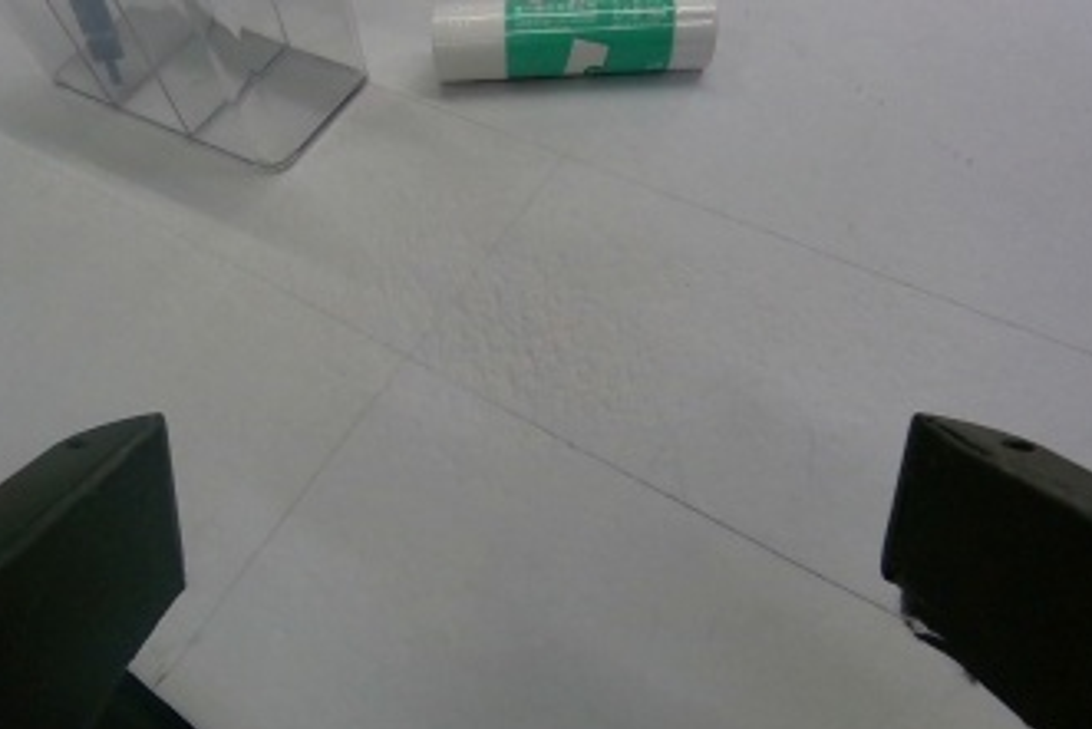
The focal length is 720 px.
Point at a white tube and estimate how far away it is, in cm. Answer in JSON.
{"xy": [503, 41], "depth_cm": 24.5}
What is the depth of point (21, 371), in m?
0.226
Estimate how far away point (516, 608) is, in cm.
17.6
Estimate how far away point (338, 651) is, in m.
0.176
